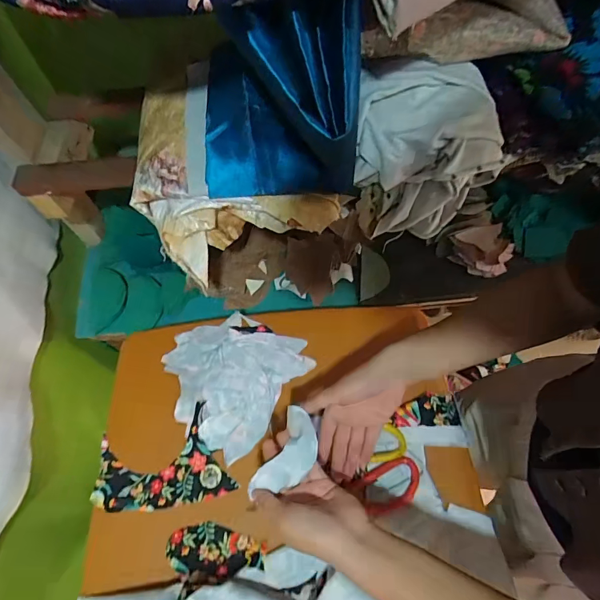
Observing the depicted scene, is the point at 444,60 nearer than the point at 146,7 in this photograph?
No

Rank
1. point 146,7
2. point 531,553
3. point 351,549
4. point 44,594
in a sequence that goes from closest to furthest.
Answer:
point 146,7
point 351,549
point 531,553
point 44,594

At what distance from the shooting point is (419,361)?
0.43m

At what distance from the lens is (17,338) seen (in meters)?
0.64

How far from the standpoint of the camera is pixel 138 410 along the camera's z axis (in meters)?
0.57

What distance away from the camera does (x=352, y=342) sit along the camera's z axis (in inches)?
23.45

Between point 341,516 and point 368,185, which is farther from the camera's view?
point 368,185

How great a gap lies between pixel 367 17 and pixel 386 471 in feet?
1.70

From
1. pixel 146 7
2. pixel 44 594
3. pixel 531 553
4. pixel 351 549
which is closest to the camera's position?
pixel 146 7

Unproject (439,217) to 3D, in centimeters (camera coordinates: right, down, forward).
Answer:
(18.8, -11.1, 54.5)

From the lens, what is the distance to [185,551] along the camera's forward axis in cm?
48.7

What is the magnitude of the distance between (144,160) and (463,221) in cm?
54.0

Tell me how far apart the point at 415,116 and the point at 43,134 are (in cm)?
54.4

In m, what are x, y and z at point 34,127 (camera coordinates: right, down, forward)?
(-0.393, -0.255, 0.597)

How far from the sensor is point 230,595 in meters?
0.44

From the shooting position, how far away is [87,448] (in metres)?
0.83

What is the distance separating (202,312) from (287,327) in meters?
0.21

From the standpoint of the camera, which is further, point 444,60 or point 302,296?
point 302,296

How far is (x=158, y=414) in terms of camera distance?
565mm

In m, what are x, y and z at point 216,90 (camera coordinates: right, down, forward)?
(-0.105, -0.266, 0.510)

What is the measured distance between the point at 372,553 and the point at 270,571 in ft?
0.64

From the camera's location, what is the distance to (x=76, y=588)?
28.99 inches

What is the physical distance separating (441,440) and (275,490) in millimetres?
243
